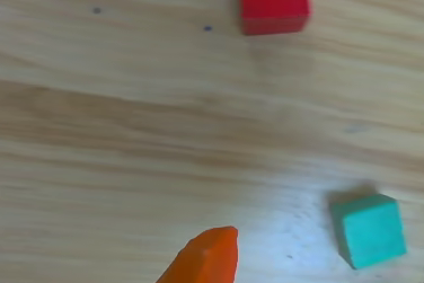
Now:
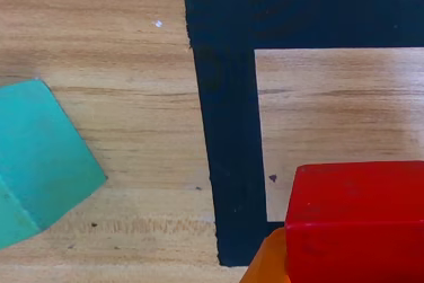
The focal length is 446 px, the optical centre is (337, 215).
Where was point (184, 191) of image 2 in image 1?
[420, 249]
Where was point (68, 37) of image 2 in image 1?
[396, 178]
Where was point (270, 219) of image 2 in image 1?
out of view
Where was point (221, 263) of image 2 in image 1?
out of view
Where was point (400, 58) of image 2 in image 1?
out of view
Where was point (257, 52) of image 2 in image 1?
out of view
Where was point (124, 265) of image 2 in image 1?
out of view
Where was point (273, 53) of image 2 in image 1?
out of view
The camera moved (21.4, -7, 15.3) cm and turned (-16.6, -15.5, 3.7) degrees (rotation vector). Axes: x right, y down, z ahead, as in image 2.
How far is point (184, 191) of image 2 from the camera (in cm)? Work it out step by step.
Same point in image 1: (420, 249)
Lens distortion: small
Without the rotation = (420, 249) rotated by (16.6, 15.5, -3.7) degrees = (557, 104)
Disparity in x = 557 - 184 = 373 px
Pixels from centre = 557 - 337 = 220 px
Depth = (focal length × move right - pixels from centre × move ahead) / disparity = (446 × 21.4 - 220 × 15.3) / 373 = (9544.4 - 3366) / 373 = 6178.4 / 373 = 16.6 cm
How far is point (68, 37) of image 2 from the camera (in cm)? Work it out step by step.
Same point in image 1: (396, 178)
Lens distortion: small
Without the rotation = (396, 178) rotated by (16.6, 15.5, -3.7) degrees = (530, 22)
Disparity in x = 530 - 68 = 462 px
Pixels from centre = 530 - 337 = 193 px
Depth = (focal length × move right - pixels from centre × move ahead) / disparity = (446 × 21.4 - 193 × 15.3) / 462 = (9544.4 - 2952.9) / 462 = 6591.5 / 462 = 14.3 cm
